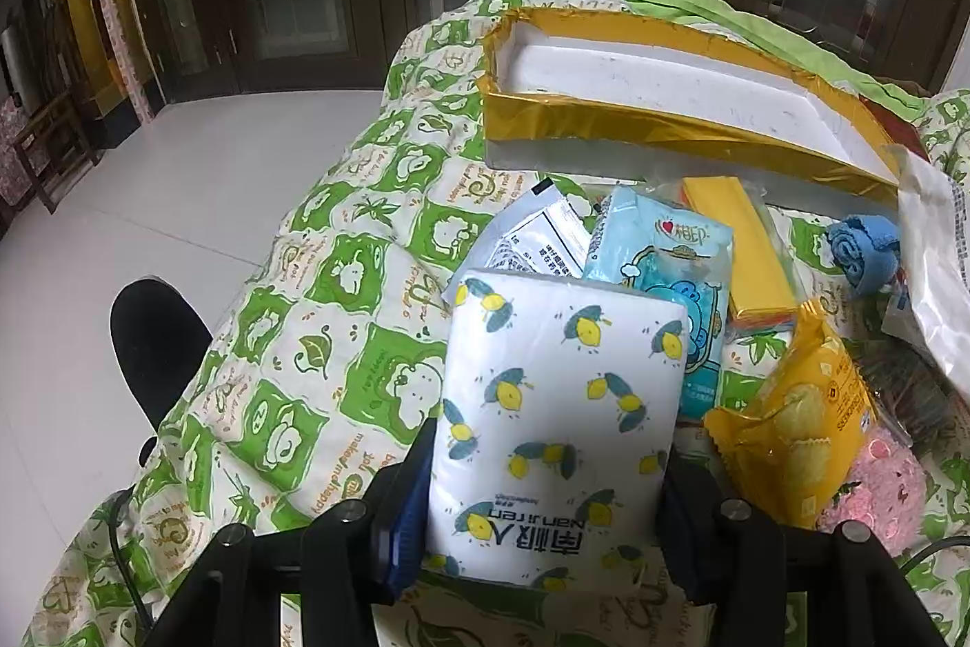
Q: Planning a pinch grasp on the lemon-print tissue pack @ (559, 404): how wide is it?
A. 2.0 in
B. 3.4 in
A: A
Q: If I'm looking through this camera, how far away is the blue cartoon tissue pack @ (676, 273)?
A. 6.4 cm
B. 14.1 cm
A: B
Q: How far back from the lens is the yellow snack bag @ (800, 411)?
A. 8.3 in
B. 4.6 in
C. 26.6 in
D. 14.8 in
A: B
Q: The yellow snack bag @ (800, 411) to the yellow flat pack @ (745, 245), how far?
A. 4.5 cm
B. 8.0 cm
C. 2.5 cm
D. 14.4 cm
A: B
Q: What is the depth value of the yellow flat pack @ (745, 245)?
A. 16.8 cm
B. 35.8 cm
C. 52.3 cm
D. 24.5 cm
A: A
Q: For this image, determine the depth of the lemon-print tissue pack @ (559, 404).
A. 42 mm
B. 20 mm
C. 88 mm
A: C
